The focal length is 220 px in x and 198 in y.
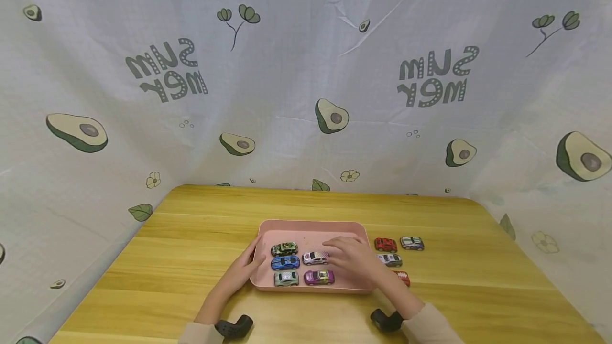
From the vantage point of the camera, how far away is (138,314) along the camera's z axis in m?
0.42

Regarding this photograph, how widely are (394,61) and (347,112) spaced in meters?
0.15

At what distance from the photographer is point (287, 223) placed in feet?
1.96

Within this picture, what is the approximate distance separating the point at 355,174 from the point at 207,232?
457 mm

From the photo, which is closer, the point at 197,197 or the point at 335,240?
the point at 335,240

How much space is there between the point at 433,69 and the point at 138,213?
813 mm

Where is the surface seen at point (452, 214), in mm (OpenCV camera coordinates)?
(451, 137, 648)

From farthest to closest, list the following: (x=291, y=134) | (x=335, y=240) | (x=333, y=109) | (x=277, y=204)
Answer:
1. (x=277, y=204)
2. (x=291, y=134)
3. (x=333, y=109)
4. (x=335, y=240)

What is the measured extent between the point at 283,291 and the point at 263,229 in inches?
6.91

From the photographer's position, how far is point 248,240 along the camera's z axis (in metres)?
0.57

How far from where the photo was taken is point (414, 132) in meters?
0.57

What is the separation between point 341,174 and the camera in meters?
0.68

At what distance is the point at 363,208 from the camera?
0.66 metres

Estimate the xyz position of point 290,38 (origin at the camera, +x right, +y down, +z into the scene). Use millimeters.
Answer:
(-13, -305, 458)

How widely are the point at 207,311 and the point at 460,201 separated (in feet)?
2.45

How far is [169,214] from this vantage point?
0.63 meters

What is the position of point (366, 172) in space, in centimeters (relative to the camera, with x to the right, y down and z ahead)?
(21.2, 0.3, 67.9)

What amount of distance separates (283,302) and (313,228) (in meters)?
0.20

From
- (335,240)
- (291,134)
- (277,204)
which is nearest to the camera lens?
(335,240)

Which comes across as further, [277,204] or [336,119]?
[277,204]

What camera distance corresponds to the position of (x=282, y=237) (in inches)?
22.87

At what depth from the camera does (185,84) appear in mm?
536
